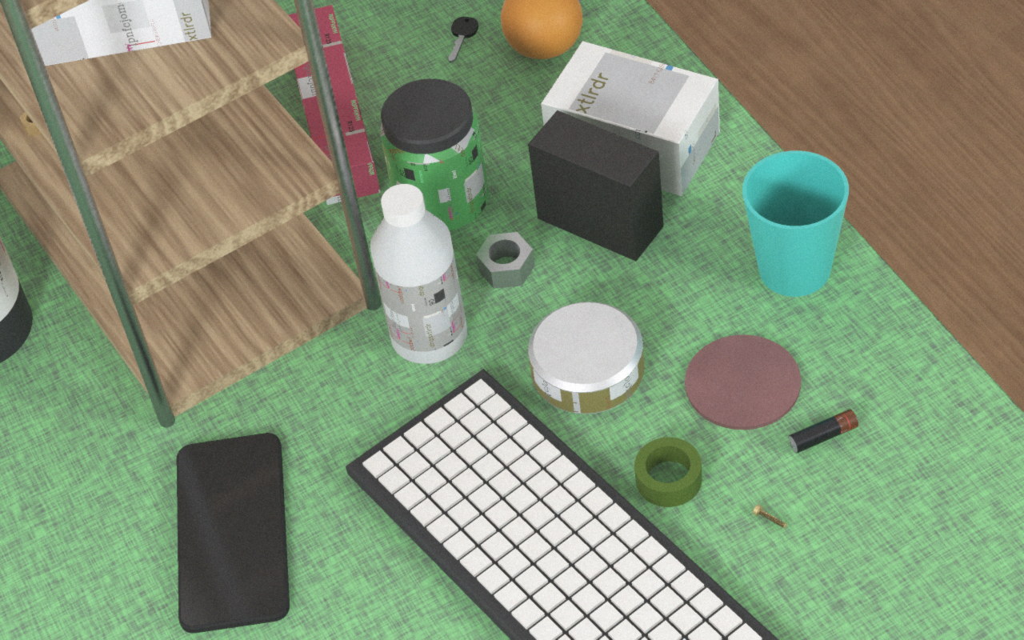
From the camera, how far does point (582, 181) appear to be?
64.42 inches

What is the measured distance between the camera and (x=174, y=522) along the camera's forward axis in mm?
1559

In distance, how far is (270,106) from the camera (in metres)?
1.61

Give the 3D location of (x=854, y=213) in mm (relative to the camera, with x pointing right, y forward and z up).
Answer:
(432, 2708, 135)

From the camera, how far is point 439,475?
5.060 feet

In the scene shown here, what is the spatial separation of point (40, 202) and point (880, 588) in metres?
0.75

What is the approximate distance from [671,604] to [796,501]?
130mm

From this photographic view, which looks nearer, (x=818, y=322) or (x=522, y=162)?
(x=818, y=322)

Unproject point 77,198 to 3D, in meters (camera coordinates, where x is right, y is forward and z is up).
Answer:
(-0.287, 1.417, 0.081)

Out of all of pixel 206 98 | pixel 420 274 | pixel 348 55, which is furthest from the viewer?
pixel 348 55

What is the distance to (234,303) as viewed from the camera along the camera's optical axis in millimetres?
1667

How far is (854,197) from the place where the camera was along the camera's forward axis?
2725 millimetres

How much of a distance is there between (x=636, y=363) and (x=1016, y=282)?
1.17 metres

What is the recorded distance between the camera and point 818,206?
163.0 cm

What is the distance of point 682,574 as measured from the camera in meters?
1.47

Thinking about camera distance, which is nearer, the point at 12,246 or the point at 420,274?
the point at 420,274

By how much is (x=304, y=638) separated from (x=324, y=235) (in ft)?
1.22
